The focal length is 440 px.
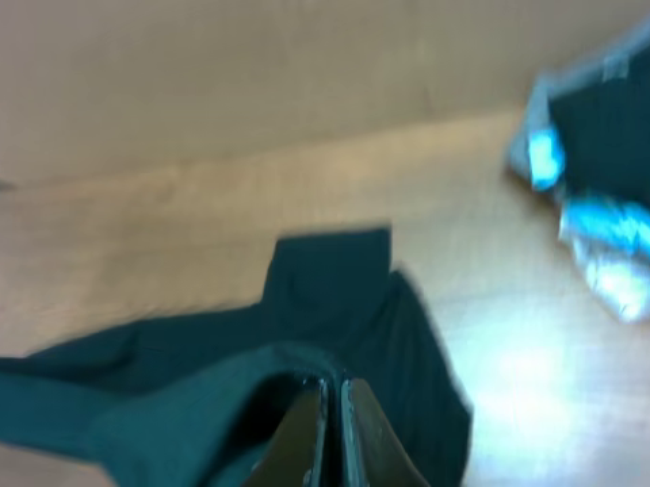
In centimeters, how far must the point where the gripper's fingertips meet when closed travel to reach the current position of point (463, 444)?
39.5

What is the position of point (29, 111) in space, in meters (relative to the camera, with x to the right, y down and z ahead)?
(-0.441, -0.197, 0.657)

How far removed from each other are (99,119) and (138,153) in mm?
88

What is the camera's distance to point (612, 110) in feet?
1.252

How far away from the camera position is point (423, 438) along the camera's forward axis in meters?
0.435

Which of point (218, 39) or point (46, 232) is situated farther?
point (46, 232)

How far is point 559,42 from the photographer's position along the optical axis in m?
0.489

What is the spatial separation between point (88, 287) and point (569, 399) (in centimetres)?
68.3

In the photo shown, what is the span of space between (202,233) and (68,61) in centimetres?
28.2

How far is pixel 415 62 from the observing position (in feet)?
1.741

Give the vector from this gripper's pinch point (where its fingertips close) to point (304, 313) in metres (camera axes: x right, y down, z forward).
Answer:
(-0.027, 0.052, 0.454)

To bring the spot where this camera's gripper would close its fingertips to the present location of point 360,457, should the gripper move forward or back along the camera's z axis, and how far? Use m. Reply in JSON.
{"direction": "back", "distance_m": 0.035}

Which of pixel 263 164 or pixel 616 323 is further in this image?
pixel 263 164

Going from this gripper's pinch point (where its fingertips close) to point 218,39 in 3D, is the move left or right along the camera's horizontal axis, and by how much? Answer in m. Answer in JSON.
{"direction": "left", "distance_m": 0.126}

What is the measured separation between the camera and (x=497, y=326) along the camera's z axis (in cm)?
47.2

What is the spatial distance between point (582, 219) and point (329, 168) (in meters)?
0.344

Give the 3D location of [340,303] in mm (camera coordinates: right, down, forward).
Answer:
(19, 73, 538)

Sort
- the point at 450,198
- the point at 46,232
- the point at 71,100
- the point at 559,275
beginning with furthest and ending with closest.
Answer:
the point at 46,232 → the point at 71,100 → the point at 450,198 → the point at 559,275

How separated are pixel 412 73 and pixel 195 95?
0.292 meters

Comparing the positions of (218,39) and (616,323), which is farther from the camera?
(218,39)

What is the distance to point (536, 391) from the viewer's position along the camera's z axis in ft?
1.417

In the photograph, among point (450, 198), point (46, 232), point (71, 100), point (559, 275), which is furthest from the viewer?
point (46, 232)

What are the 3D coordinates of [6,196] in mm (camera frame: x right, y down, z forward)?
(-652, -96, 904)

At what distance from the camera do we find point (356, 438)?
0.215 feet

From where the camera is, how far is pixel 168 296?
643 millimetres

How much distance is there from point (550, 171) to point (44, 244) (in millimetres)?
818

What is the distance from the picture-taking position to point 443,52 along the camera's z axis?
0.511m
